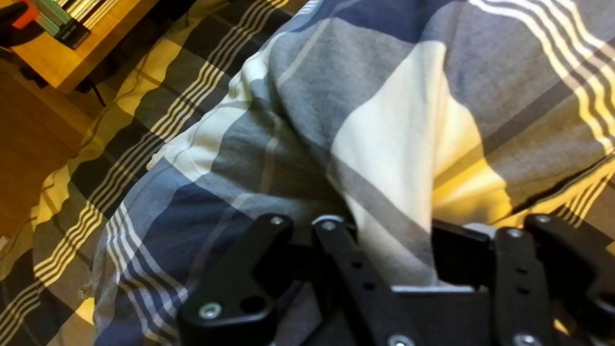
(1) Which object has the greater depth, point (130, 25) or point (579, 246)?
Solution: point (130, 25)
(2) Looking at this photo, is point (422, 250) or point (205, 44) farther from where the picture was taken?
Solution: point (205, 44)
(3) Find the distance between point (422, 250) and point (422, 306). Use metres.
Solution: 0.030 m
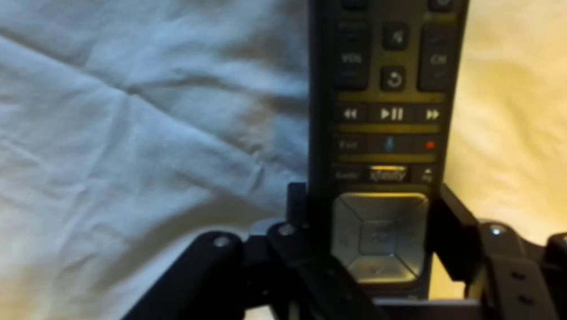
(4) Which object has the greater depth, the black Xfinity remote at (390, 91) or point (505, 181)?
Solution: point (505, 181)
(5) Looking at this photo, is point (91, 31) or point (377, 24) farther from where the picture was taken?
Solution: point (91, 31)
(6) Find the distance between the black Xfinity remote at (390, 91) and point (208, 212). Use metres.
Solution: 0.100 m
